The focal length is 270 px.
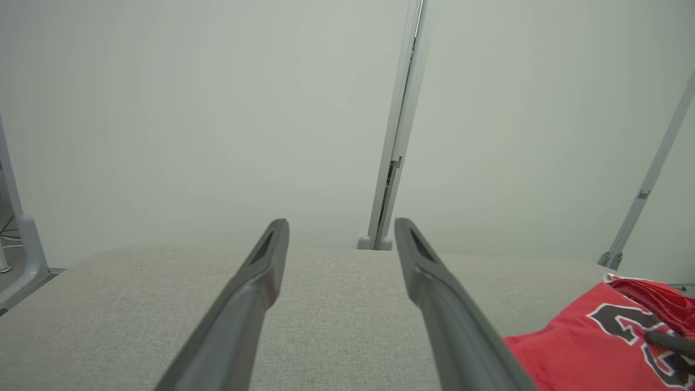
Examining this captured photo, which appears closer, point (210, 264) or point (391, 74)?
point (210, 264)

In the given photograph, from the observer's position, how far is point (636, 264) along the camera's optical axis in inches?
43.31

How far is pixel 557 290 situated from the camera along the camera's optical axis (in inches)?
17.22

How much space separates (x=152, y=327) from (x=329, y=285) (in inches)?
7.98

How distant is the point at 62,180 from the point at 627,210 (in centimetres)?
186.4

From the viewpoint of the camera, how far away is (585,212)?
0.96m

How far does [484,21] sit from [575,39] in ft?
1.00

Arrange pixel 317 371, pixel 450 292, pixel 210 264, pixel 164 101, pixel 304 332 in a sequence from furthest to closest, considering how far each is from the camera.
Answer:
pixel 164 101 → pixel 210 264 → pixel 304 332 → pixel 317 371 → pixel 450 292

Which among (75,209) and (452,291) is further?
(75,209)

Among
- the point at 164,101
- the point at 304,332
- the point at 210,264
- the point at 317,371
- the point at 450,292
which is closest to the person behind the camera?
the point at 450,292

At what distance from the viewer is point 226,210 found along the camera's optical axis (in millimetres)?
751

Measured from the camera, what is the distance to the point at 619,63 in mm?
786

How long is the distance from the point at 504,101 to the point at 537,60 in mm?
144

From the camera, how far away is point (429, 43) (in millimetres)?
686

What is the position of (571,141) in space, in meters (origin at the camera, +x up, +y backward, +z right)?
(0.210, -0.848, 0.726)

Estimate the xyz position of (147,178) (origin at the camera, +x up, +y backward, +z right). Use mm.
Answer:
(72, -687, -533)

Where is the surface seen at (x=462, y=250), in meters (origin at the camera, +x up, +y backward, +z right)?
(-0.155, -0.927, 0.397)

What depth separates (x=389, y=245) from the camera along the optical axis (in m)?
0.86

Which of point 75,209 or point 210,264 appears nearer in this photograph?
point 210,264

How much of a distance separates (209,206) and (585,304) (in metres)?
0.80

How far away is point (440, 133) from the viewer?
2.527 feet

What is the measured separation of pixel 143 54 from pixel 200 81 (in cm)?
13.4

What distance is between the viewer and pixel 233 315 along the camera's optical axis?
63mm
